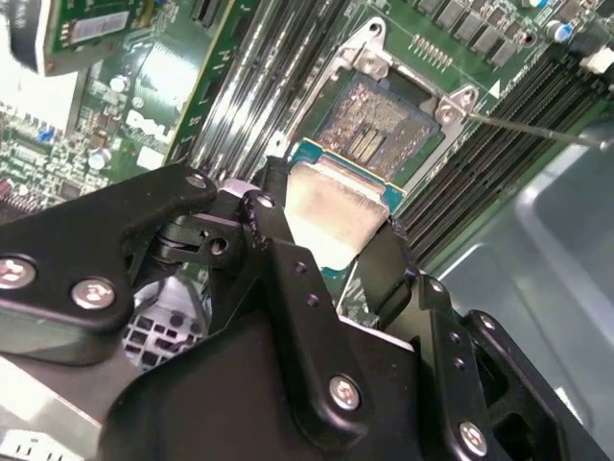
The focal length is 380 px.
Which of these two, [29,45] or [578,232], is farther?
[578,232]

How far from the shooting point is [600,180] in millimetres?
179

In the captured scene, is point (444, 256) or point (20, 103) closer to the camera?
point (20, 103)

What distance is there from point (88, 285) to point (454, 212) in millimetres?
202

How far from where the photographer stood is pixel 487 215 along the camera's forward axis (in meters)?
0.222

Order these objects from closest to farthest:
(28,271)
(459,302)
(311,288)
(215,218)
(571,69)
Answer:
(28,271)
(311,288)
(215,218)
(571,69)
(459,302)

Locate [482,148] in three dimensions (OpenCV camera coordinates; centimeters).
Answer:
(9.2, -4.2, 19.8)

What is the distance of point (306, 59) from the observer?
0.175m

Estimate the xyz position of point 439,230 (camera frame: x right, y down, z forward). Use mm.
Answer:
(81, 1, 228)

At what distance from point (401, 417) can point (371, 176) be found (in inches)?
3.51

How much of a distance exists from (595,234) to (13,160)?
299mm

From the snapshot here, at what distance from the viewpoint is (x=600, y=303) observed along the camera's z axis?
154 mm

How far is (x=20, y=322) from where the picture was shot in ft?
0.172

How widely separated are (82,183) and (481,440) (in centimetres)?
23.0

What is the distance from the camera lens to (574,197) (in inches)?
7.34

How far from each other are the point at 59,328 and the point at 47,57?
10.1 centimetres

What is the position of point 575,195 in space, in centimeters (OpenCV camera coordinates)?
(13.4, -1.7, 18.7)

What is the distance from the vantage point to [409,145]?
0.639ft

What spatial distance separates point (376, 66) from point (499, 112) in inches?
2.63

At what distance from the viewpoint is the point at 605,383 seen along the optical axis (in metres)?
0.138

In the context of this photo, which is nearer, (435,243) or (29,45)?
(29,45)

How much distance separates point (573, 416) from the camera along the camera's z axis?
8.8 cm

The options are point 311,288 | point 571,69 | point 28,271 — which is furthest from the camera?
point 571,69
